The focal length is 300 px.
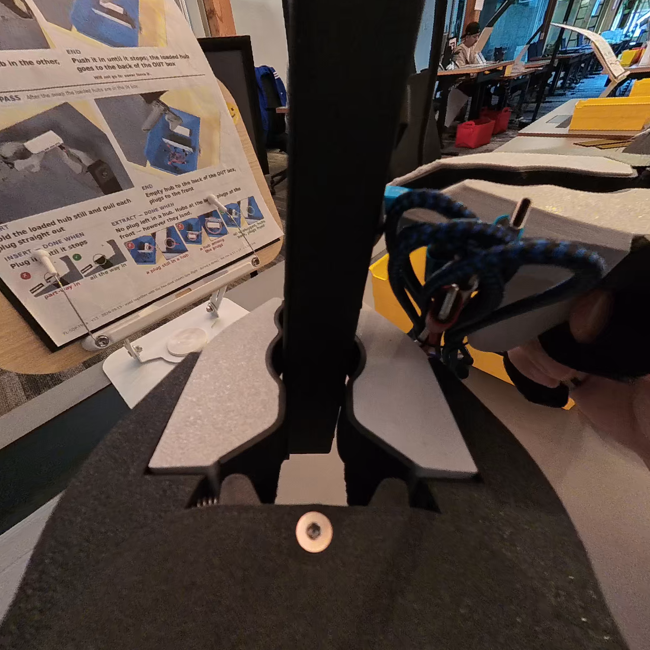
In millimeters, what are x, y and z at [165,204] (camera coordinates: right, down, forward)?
(-177, -133, 327)

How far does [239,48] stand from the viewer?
0.713m

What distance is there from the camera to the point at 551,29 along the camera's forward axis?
476.5 cm

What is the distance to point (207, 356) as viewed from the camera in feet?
0.299

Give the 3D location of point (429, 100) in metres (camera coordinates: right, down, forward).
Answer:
(0.139, -0.300, 0.401)

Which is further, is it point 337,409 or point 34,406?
point 34,406

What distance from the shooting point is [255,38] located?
13.665ft

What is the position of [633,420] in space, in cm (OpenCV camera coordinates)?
(13.4, 4.1, 13.4)

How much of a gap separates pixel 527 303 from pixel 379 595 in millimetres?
84

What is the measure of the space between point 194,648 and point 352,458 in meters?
0.044

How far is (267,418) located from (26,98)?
0.368 meters

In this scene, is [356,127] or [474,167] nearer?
[356,127]

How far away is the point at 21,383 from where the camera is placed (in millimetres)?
1428

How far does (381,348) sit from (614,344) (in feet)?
0.229

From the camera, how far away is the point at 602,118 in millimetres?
1409

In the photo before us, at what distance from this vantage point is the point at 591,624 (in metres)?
0.045

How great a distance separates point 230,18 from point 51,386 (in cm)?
283.0

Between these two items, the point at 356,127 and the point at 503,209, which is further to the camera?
the point at 503,209

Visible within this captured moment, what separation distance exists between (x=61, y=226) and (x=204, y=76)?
23.2cm

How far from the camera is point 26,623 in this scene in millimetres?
42

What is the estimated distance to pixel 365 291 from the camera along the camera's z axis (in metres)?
0.565

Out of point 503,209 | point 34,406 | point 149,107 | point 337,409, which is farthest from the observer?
point 34,406

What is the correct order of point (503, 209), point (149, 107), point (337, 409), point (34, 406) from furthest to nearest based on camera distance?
1. point (34, 406)
2. point (149, 107)
3. point (337, 409)
4. point (503, 209)
